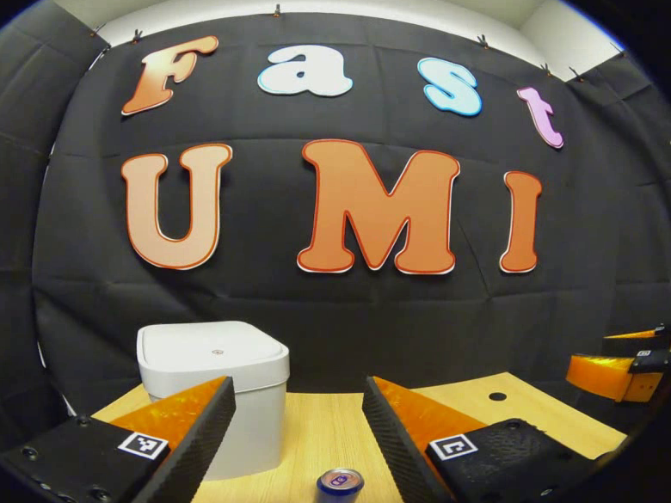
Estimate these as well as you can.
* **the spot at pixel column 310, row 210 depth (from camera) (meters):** 0.574
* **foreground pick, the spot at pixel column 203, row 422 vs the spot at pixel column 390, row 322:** spot at pixel column 203, row 422
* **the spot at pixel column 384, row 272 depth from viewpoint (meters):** 0.591
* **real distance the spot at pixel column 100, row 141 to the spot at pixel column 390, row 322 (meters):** 1.012
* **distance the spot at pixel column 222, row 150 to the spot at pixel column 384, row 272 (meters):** 0.472
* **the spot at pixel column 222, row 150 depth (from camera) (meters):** 0.541
